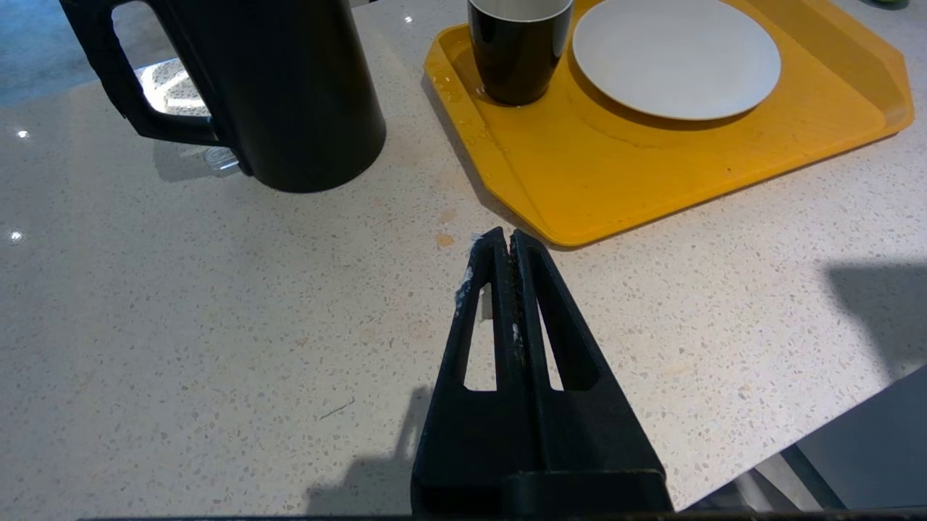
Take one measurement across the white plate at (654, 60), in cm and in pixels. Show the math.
Real size ≈ 19.7 cm
Endpoints: (576, 60), (780, 60)
Size in pixels = 780 − 576 = 204 px
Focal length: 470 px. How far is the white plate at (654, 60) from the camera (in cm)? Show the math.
Depth = focal length × real size / size in pixels = 470 × 19.7 / 204 = 45.4 cm
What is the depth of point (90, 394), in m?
0.330
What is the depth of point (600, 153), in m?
0.427
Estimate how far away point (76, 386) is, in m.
0.333
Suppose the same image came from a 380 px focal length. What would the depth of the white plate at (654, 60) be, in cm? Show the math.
Depth = focal length × real size / size in pixels = 380 × 19.7 / 204 = 36.7 cm
